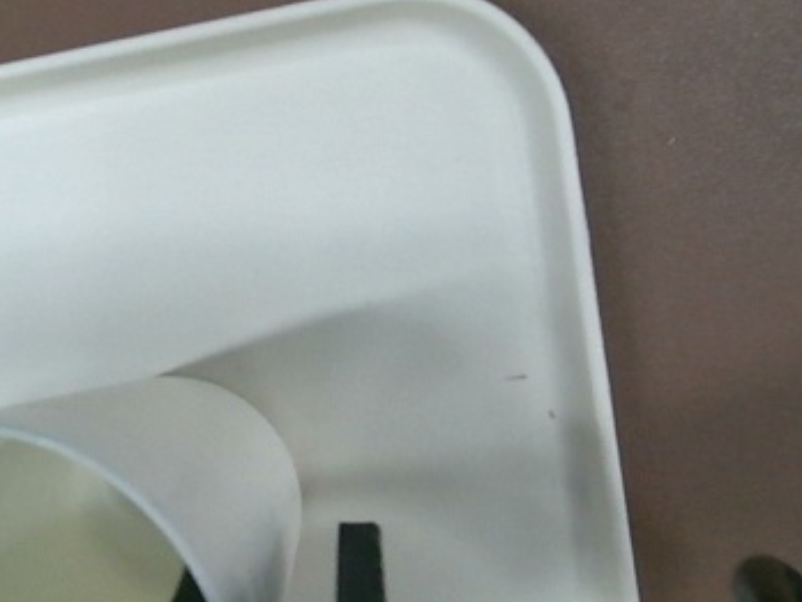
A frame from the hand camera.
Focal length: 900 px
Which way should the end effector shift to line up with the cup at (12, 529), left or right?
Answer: From what I can see, left.
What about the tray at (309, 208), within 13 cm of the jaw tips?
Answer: Yes
